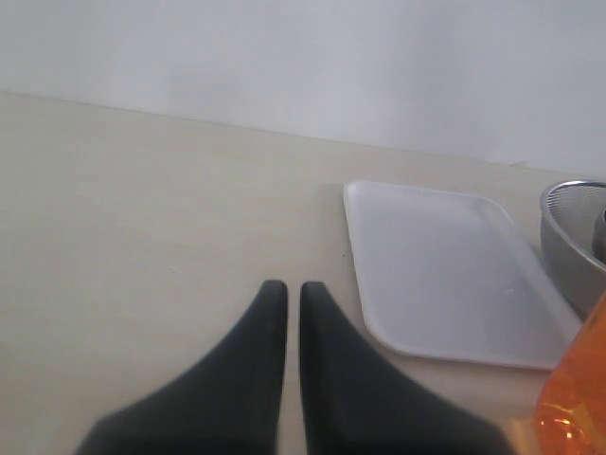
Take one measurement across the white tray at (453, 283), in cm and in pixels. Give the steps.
Physical size ≈ 19.2 cm
Opposite edges: (354, 264), (554, 288)
Size in the image = √((554 - 354)² + (288 - 264)²) = 201 px
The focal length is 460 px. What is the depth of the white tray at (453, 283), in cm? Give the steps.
Distance from the camera = focal length × physical size / size in the image = 460 × 19.2 / 201 = 43.9 cm
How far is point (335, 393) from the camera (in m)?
0.063
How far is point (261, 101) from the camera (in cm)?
65.7
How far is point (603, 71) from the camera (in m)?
0.631
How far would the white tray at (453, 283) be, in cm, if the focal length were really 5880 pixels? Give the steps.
Distance from the camera = focal length × physical size / size in the image = 5880 × 19.2 / 201 = 561.7 cm
